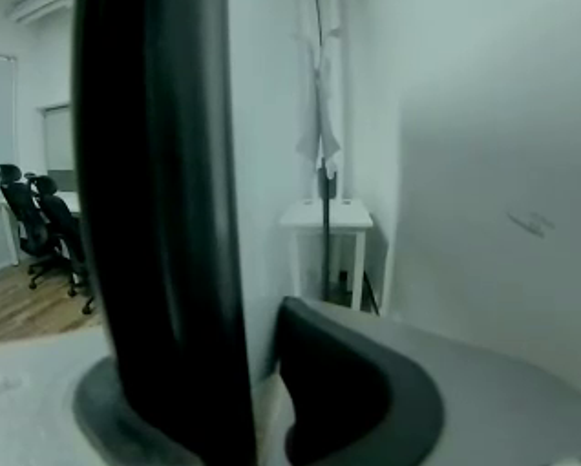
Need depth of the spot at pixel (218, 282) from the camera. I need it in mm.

roughly 61 mm

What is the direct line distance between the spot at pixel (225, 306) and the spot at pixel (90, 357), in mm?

roughly 43 mm

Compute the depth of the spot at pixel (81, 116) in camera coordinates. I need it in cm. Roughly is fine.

roughly 4 cm

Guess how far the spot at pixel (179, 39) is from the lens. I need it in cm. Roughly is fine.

roughly 4 cm

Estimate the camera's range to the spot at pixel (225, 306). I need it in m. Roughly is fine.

roughly 0.06 m

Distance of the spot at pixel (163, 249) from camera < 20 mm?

nope

